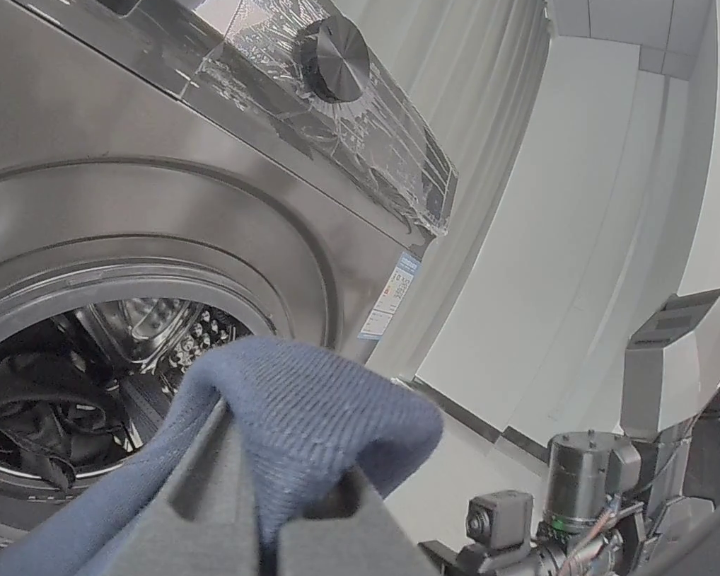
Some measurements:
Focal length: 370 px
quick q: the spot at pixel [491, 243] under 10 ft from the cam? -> yes
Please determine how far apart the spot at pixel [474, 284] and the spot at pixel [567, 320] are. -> 2.2 ft
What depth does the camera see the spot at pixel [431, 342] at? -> 8.9 ft
